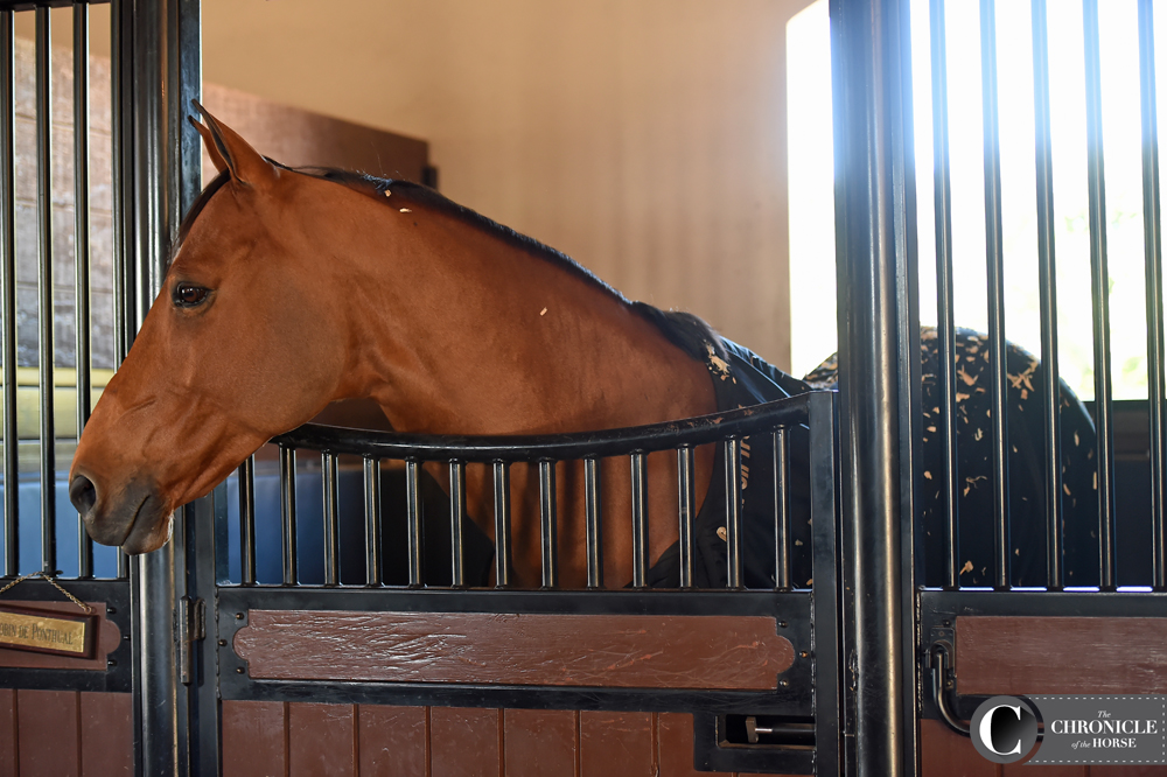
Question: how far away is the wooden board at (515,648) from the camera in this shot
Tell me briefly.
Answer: 178 centimetres or so.

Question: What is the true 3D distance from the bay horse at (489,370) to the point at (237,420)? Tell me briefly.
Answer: Somewhere around 43 centimetres.

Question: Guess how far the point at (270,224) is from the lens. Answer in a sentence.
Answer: I'd estimate 183 centimetres.

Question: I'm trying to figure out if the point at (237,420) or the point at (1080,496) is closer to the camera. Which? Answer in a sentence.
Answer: That's the point at (237,420).

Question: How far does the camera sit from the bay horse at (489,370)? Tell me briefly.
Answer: Approximately 191 centimetres.

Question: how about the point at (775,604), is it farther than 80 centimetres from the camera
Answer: yep

